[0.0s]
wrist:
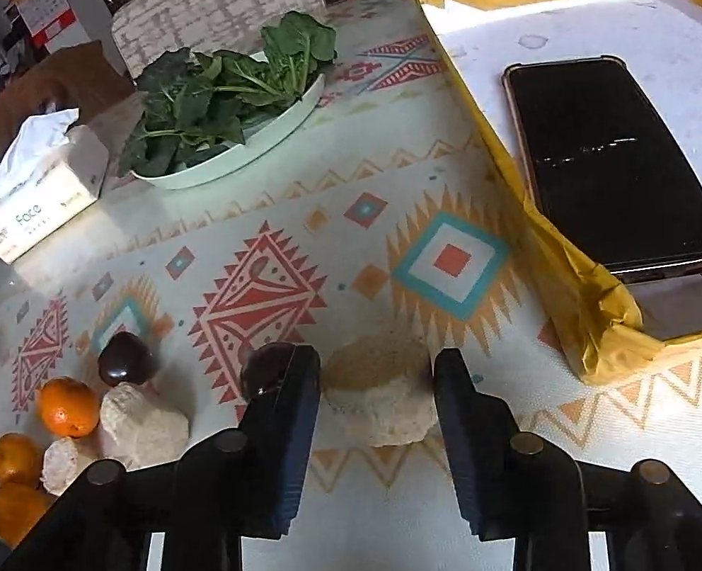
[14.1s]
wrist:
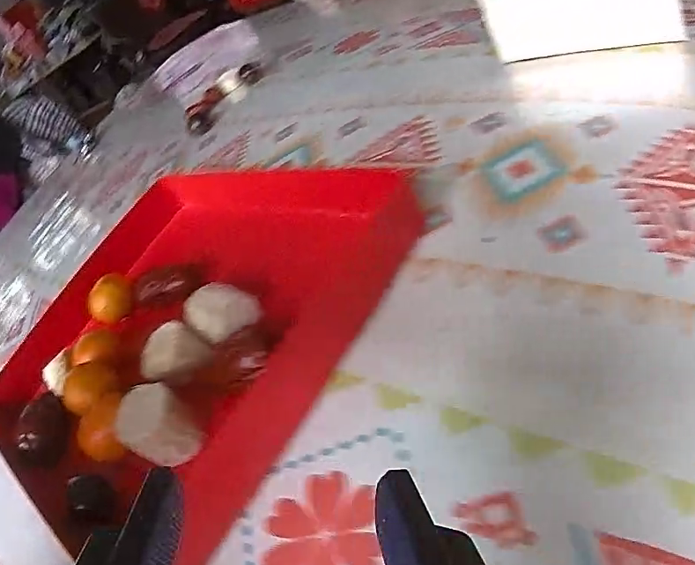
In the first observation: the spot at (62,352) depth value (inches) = 9.3
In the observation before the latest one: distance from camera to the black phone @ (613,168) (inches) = 6.1
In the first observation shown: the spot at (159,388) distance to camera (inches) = 7.5
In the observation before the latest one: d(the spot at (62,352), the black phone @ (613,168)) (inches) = 12.7
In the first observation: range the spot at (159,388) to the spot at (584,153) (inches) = 8.8
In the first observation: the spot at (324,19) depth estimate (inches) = 17.0
